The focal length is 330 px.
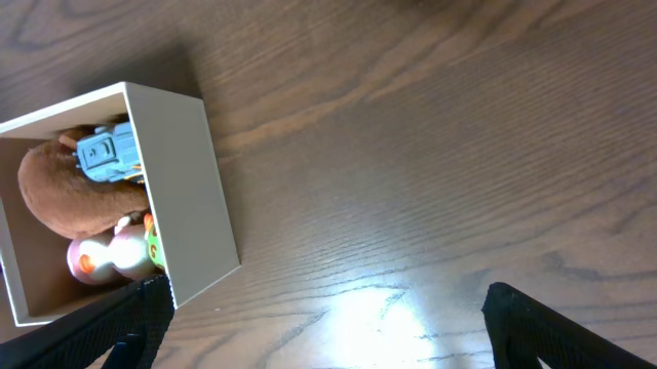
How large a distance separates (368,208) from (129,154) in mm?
226

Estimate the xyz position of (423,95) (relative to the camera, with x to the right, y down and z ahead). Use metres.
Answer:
(0.088, -0.079, 0.299)

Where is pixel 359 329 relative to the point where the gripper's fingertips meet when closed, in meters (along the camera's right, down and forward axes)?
(0.035, 0.112, 0.239)

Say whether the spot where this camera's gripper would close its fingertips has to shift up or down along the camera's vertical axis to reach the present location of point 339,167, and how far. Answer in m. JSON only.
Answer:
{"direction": "up", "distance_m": 0.050}

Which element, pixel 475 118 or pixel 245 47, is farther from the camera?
pixel 245 47

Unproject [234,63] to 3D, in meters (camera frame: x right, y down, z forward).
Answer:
(-0.094, -0.124, 0.343)

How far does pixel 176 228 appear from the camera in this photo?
0.279 m

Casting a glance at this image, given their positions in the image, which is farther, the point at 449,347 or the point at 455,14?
the point at 449,347

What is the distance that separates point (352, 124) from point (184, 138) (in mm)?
160

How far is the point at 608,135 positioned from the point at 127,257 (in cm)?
44.7

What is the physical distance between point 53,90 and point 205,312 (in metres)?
0.327

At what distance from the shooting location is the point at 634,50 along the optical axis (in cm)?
25.7

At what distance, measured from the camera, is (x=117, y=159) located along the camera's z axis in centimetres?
30.6

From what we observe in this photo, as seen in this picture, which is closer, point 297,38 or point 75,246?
point 297,38

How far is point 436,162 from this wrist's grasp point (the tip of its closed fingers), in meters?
0.236

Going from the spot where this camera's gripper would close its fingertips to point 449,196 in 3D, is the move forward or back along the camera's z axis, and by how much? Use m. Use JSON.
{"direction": "forward", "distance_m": 0.207}

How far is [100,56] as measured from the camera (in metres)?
0.383

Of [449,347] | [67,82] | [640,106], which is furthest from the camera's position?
[67,82]

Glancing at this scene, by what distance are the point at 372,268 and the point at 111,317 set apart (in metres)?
0.274

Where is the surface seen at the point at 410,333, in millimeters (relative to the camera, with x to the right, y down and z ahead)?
(82, 146, 321)

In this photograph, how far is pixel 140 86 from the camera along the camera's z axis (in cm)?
27.4

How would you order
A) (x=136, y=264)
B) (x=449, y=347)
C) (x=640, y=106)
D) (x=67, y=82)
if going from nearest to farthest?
(x=640, y=106) → (x=449, y=347) → (x=136, y=264) → (x=67, y=82)

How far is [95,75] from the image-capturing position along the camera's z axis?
0.386 meters

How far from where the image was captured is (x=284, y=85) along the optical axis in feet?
1.087

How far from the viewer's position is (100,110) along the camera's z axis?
0.300 metres

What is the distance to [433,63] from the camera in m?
0.295

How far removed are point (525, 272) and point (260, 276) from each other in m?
0.255
